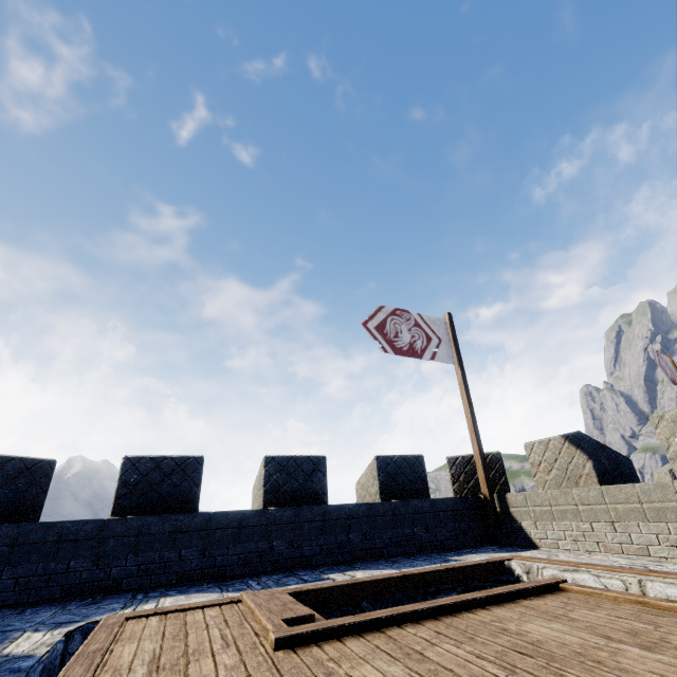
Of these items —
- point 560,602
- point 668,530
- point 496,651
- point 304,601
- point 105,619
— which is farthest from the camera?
point 668,530

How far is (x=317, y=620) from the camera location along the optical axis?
3650 mm

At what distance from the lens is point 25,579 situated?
4.73 metres

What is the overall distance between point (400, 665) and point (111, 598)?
185 inches

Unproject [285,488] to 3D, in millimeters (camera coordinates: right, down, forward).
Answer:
(-1070, 2999, 6781)

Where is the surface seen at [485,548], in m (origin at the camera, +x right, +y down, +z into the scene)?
(3.14, 4.49, 7.25)

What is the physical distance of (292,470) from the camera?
6984 mm

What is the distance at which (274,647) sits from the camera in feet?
8.50

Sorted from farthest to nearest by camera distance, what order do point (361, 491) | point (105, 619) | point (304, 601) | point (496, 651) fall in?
point (361, 491)
point (304, 601)
point (105, 619)
point (496, 651)

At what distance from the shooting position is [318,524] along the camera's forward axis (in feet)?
21.2

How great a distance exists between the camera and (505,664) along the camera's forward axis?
215 cm

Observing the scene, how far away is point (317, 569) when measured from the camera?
600 centimetres

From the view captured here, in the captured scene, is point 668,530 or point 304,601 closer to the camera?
point 304,601

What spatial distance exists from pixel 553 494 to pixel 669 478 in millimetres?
9825

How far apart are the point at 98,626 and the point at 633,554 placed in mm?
7246

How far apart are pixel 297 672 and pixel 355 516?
4.80m

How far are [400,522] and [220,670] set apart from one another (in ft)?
17.8

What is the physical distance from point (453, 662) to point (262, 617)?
181 centimetres

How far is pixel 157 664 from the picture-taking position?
8.26ft

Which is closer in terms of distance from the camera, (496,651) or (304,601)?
(496,651)

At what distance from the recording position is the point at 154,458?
6168 mm

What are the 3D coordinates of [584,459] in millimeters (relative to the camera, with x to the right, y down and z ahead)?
(4609, 2270, 6344)

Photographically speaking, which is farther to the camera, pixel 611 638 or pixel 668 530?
pixel 668 530
